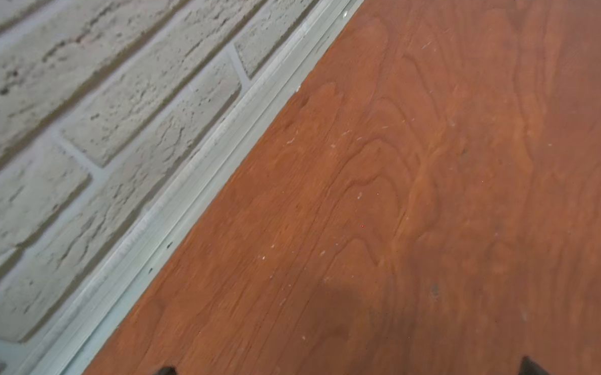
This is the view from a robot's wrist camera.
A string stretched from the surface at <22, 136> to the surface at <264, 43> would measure 222 mm.
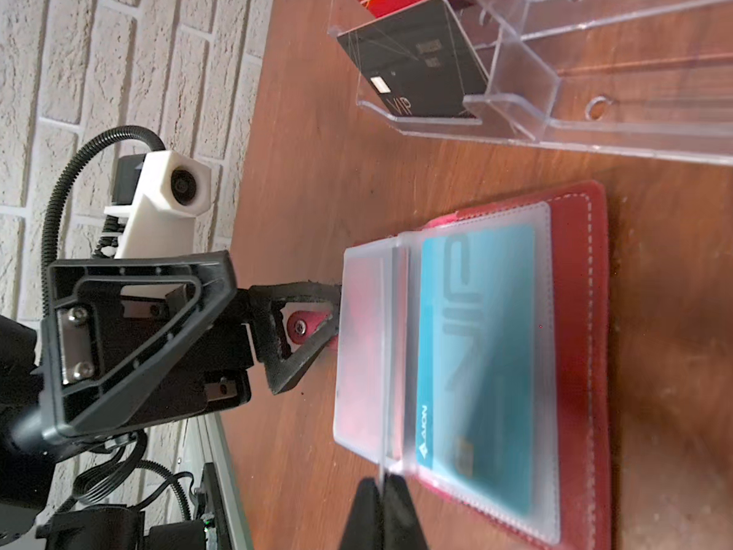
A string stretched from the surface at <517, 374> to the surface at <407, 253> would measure 72 mm.
